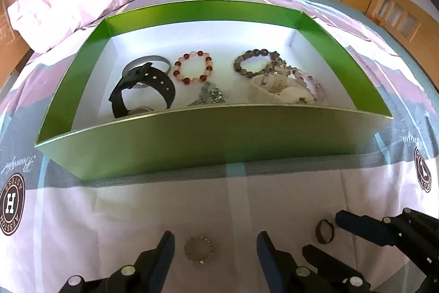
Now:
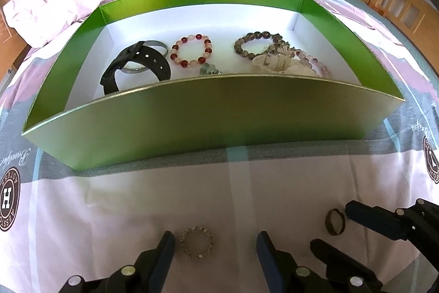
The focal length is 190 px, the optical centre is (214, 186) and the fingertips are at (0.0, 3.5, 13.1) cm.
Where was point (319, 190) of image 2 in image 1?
[310, 202]
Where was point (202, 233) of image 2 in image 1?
[203, 241]
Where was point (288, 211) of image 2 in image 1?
[282, 222]
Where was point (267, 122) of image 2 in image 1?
[263, 142]
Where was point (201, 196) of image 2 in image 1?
[203, 208]
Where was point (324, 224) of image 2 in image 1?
[314, 234]
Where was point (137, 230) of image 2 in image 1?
[142, 237]
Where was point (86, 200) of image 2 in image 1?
[93, 209]
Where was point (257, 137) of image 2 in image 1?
[254, 154]
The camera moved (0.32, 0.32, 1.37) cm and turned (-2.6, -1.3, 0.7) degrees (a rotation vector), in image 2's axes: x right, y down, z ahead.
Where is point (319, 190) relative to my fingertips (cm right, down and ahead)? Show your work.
In image 1: (310, 202)
Lens distortion: too large to triangulate
Depth by eye ~ 13.6 cm
Right of the camera ~ 8.4 cm
Down from the camera ~ 0.3 cm
Offset = (right, down, depth) - fingertips = (8.4, 0.3, 13.6) - (0.0, 3.5, 13.1) = (8.4, -3.2, 0.5) cm
Between the fingers? no
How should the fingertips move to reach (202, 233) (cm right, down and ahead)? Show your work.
In image 1: (203, 241)
Lens distortion: small
With the camera's turn undone = (203, 241) rotated by (2.6, 1.3, -0.7) degrees = (208, 232)
Disparity in x = 208 - 202 = 6 px, too small to triangulate
Depth by eye ~ 12.7 cm
Right of the camera = (x - centre x) * depth / focal length = (202 - 214) * 12.7 / 190 = -0.8 cm
Down from the camera = (y - centre y) * depth / focal length = (233 - 186) * 12.7 / 190 = 3.1 cm
Offset = (right, down, depth) - fingertips = (-0.8, 3.1, 12.7) - (0.0, 3.5, 13.1) = (-0.8, -0.4, -0.4) cm
Between the fingers? yes
